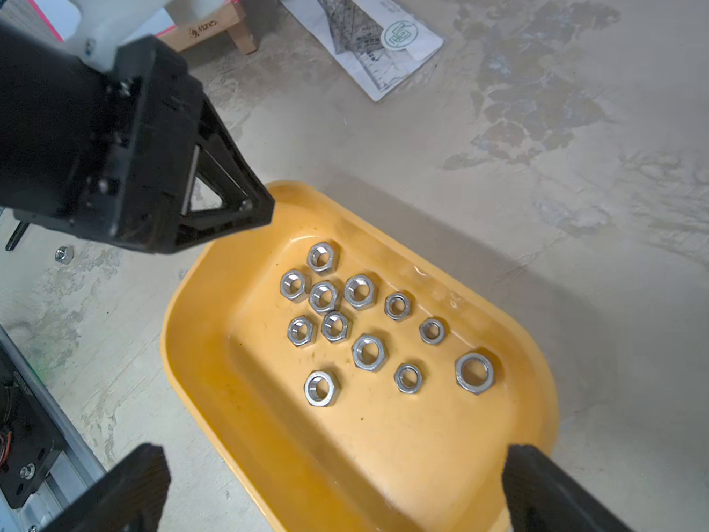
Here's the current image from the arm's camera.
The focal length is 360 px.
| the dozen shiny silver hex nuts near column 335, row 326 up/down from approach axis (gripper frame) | 85 mm down |
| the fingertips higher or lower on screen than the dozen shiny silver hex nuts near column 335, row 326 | lower |
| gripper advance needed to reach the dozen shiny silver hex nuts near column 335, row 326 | 177 mm |
